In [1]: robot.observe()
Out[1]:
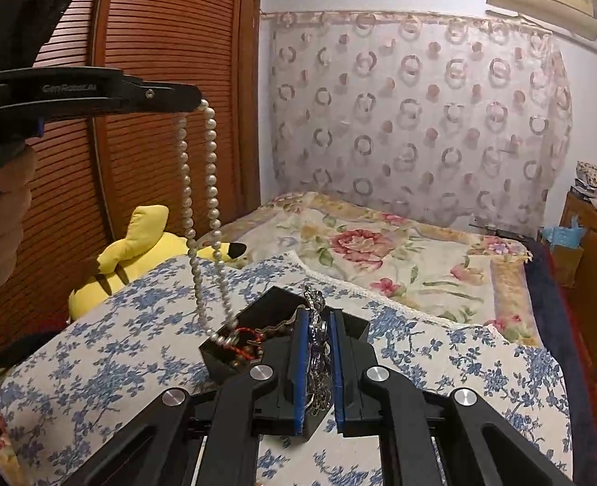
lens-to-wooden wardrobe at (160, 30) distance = 0.72 m
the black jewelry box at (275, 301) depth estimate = 0.34 m
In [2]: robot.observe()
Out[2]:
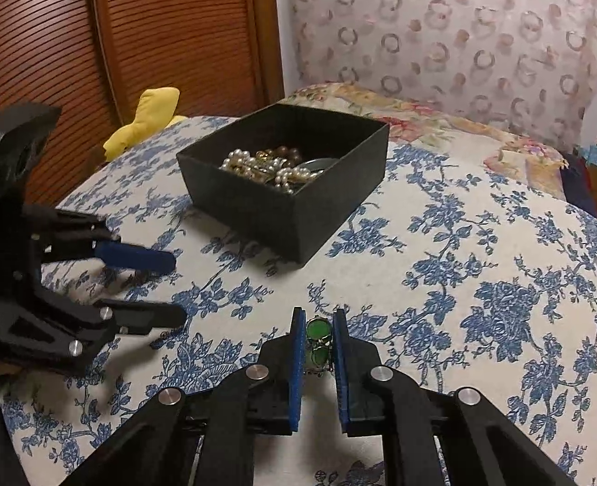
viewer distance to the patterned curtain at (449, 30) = 1.24 m
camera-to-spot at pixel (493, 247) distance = 0.18 m
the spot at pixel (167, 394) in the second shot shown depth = 0.07 m
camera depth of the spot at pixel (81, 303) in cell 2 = 0.18 m
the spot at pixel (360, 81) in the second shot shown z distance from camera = 1.84 m
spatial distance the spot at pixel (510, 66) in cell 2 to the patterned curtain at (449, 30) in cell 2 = 0.46 m
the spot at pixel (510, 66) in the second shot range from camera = 1.15 m
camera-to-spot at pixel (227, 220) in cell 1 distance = 1.40 m
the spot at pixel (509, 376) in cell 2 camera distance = 0.11 m
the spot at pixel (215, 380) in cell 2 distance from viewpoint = 0.14 m
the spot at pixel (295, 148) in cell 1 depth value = 2.22 m
